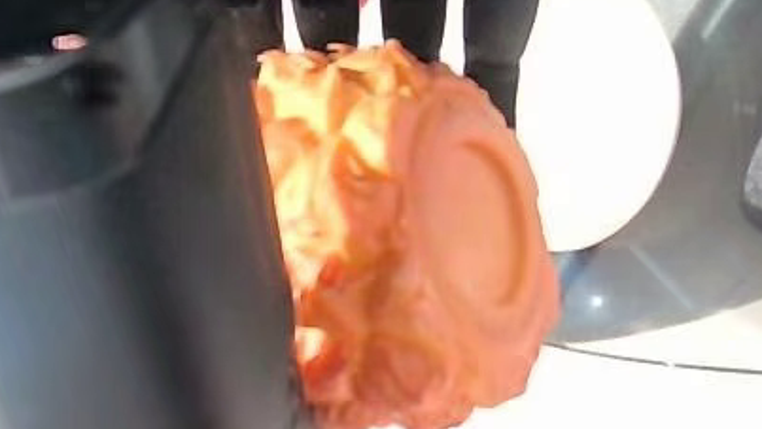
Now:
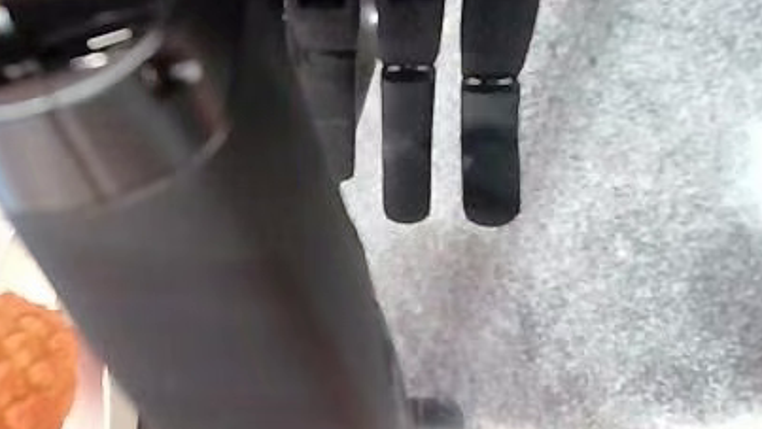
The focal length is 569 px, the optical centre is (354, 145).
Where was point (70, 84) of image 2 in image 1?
moved
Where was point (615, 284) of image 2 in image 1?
out of view
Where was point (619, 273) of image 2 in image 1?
out of view
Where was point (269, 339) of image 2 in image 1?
on the gripper
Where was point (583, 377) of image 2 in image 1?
out of view
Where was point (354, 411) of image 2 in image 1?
on the gripper
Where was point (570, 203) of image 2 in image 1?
out of view
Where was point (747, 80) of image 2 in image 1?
out of view
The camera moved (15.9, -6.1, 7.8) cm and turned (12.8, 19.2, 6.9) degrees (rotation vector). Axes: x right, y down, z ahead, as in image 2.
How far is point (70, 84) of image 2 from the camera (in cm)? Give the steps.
Same point in image 1: it moved, so can't triangulate
Depth by eye ≈ 4.7 cm
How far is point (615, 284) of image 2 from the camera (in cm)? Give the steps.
Same point in image 1: out of view, so can't triangulate
Depth by eye ≈ 42.6 cm
